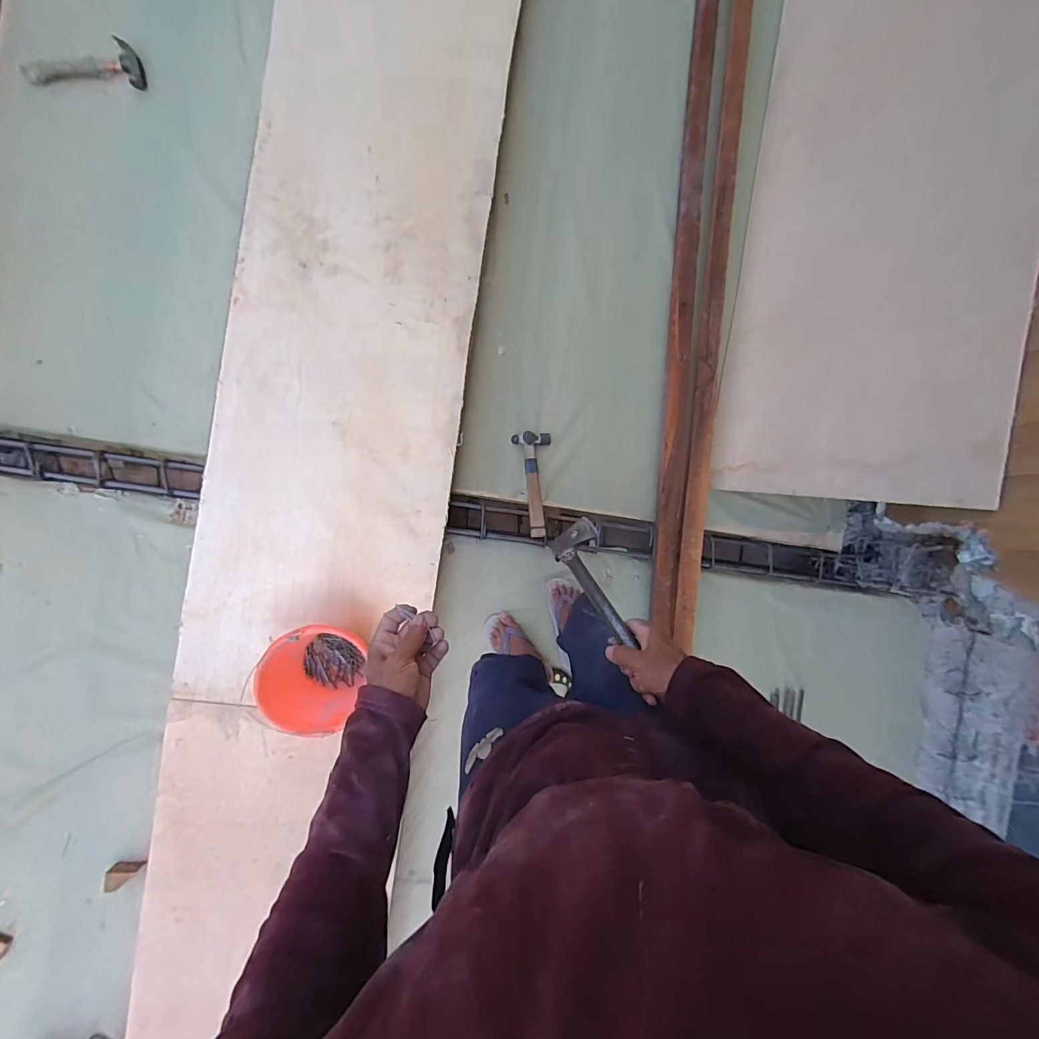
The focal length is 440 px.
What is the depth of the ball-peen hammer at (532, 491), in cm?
122.2
